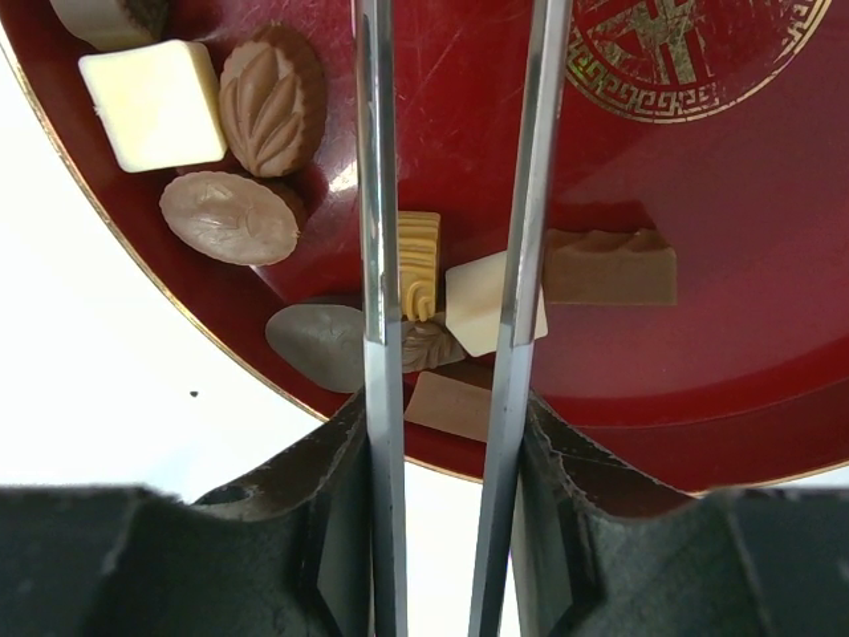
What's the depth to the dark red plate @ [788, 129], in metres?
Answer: 0.149m
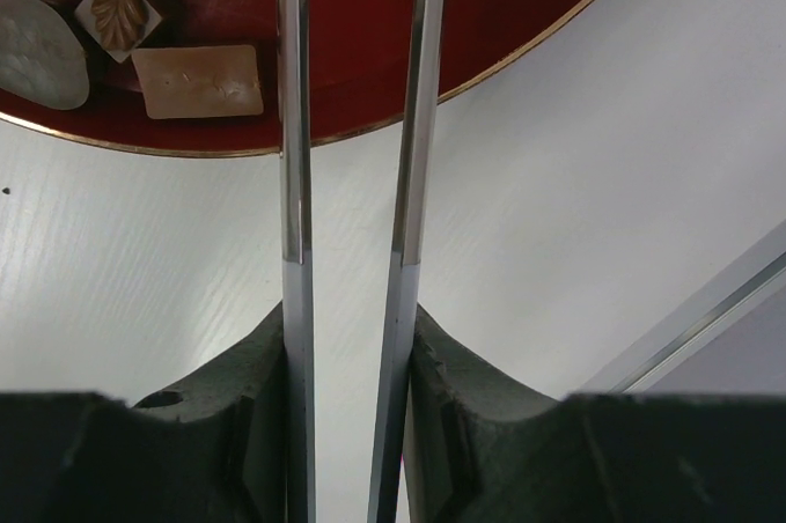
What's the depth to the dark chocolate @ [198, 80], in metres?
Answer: 0.148m
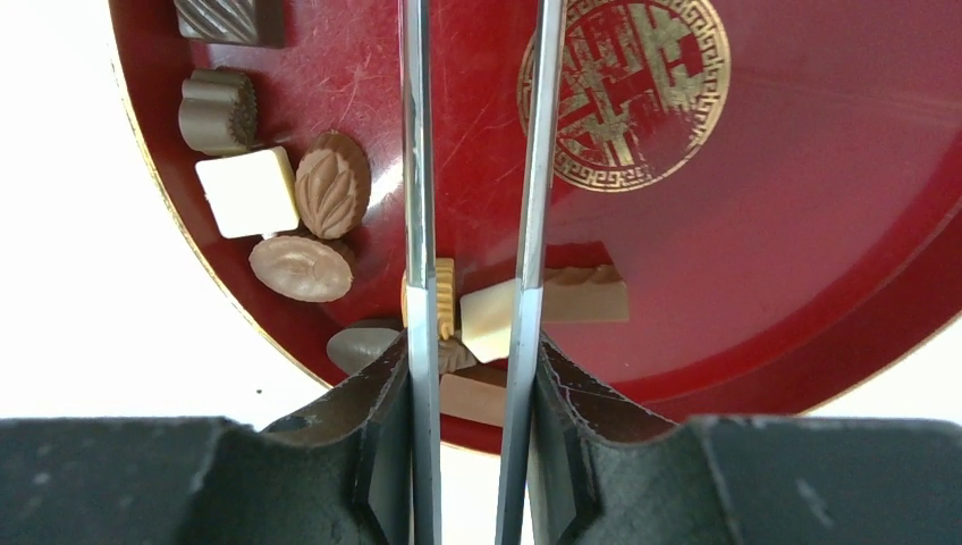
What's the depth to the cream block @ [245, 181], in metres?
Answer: 0.158m
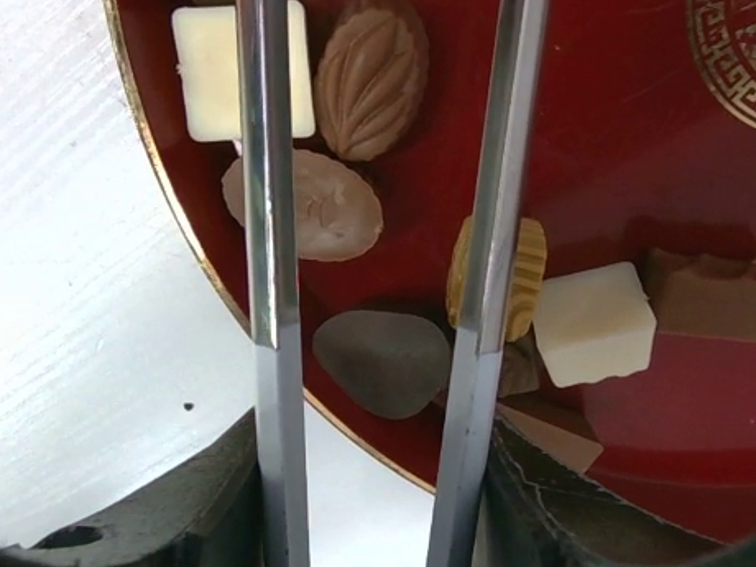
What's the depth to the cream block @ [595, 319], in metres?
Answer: 0.166m
